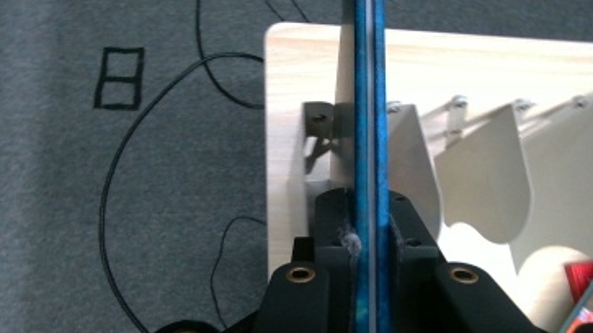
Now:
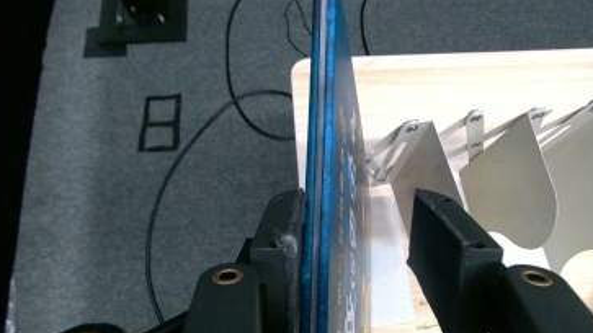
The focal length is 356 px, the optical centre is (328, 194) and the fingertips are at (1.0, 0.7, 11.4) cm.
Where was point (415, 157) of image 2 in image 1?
[393, 139]
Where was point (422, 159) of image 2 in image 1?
[400, 141]
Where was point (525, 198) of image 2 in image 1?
[500, 192]
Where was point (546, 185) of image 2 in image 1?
[522, 179]
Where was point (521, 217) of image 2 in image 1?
[493, 210]
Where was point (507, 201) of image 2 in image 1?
[480, 192]
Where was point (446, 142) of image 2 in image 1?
[426, 127]
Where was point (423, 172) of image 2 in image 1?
[400, 154]
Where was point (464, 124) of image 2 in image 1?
[447, 110]
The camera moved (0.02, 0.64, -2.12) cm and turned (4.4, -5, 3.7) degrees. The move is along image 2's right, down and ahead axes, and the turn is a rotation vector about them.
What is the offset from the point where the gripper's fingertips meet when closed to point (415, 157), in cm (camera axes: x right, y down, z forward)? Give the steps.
Same point in image 1: (393, 139)
Lens distortion: small
Without the rotation = (393, 139) rotated by (-4.4, 5, -3.7) degrees = (422, 161)
Disparity in x = 422 - 415 = 7 px, too small to triangulate
Depth by eye: about 30.4 cm
Right of the camera = (x - centre x) * depth / focal length = (415 - 328) * 30.4 / 356 = 7.4 cm
Down from the camera = (y - centre y) * depth / focal length = (157 - 194) * 30.4 / 356 = -3.2 cm
Offset = (right, down, depth) - fingertips = (7.4, -3.2, 30.4) - (1.0, 0.7, 11.4) = (6.4, -3.9, 19.0) cm
If I closed now, would that point be between the fingertips? no
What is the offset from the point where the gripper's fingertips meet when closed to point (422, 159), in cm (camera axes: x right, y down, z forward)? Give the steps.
Same point in image 1: (400, 141)
Lens distortion: small
Without the rotation = (400, 141) rotated by (-4.4, 5, -3.7) degrees = (429, 162)
Disparity in x = 429 - 422 = 7 px, too small to triangulate
Depth by eye: about 29.4 cm
Right of the camera = (x - centre x) * depth / focal length = (422 - 328) * 29.4 / 356 = 7.8 cm
Down from the camera = (y - centre y) * depth / focal length = (159 - 194) * 29.4 / 356 = -2.9 cm
Offset = (right, down, depth) - fingertips = (7.8, -2.9, 29.4) - (1.0, 0.7, 11.4) = (6.8, -3.6, 18.0) cm
If I closed now, would that point be between the fingertips? no
